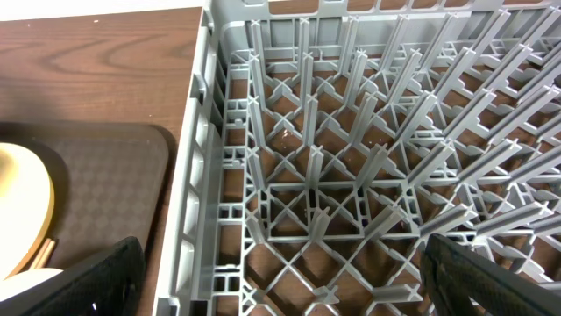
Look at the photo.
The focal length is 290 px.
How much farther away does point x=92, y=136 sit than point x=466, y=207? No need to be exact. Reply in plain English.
Point x=92, y=136 is farther by 141 mm.
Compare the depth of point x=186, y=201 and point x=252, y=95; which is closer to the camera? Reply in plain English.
Point x=186, y=201 is closest.
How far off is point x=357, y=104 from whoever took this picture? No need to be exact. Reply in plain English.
Its depth is about 352 mm.
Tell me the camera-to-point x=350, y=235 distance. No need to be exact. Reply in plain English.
Point x=350, y=235 sits about 273 mm away.
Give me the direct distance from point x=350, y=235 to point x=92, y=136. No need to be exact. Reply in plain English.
That's roughly 328 mm.
